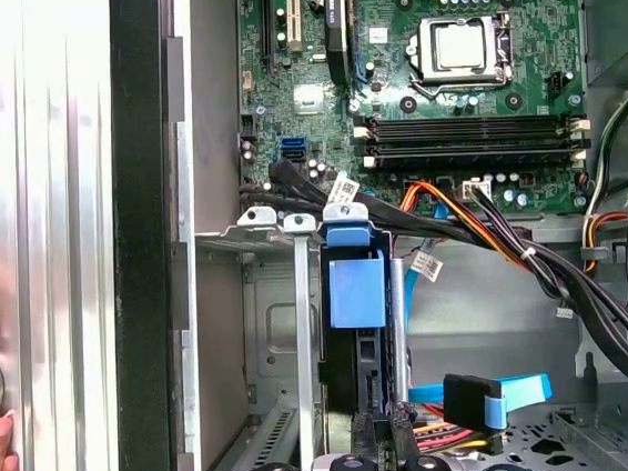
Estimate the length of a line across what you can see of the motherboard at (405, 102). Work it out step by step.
Actual size ~ 24.4 cm
Edges: (240, 102), (583, 102)
Size in pixels = 583 - 240 = 343 px
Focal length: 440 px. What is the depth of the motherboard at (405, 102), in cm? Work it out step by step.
Distance from the camera = focal length * actual size / size in pixels = 440 * 24.4 / 343 = 31.3 cm
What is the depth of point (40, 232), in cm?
33.2
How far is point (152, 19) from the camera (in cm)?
15.5
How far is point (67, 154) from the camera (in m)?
0.333
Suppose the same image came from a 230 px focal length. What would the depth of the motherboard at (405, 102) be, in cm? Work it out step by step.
Distance from the camera = focal length * actual size / size in pixels = 230 * 24.4 / 343 = 16.4 cm
